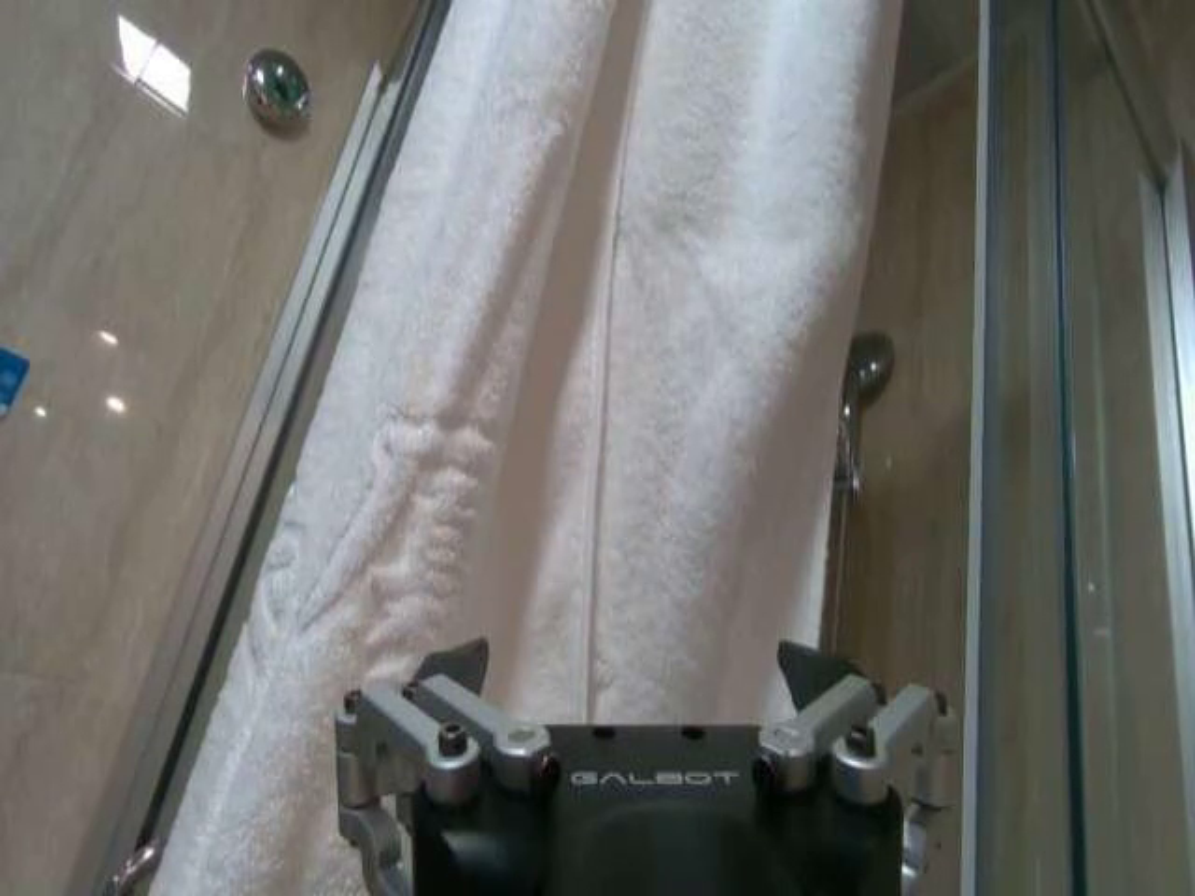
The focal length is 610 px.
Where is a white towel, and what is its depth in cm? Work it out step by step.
Position in the image: (566, 462)
Opposite edges: (327, 379), (825, 546)
Apparent size = sqrt((825 - 327)^2 + (546 - 379)^2) = 525 px
Real size: about 31.5 cm
Distance = focal length * real size / apparent size = 610 * 31.5 / 525 = 36.6 cm
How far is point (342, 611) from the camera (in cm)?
26.1
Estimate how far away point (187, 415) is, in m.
0.844
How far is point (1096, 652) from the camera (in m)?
0.421
